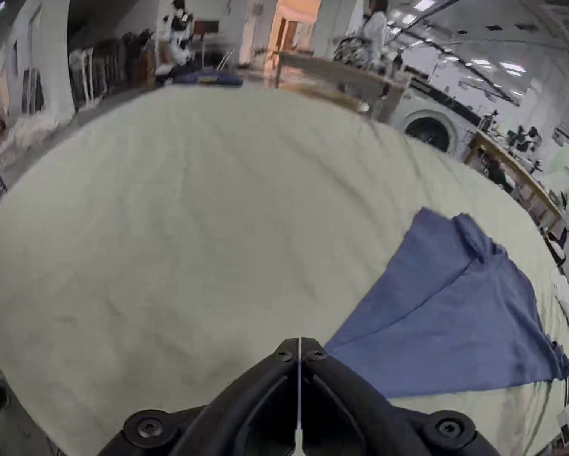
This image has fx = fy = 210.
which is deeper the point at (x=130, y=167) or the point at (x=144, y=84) The point at (x=144, y=84) lies farther out.
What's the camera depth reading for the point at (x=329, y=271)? Close to 241 mm.
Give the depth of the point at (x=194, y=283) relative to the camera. It's about 202 mm away.
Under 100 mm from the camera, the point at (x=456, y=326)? nope
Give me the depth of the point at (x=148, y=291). I'd estimate 185 mm.
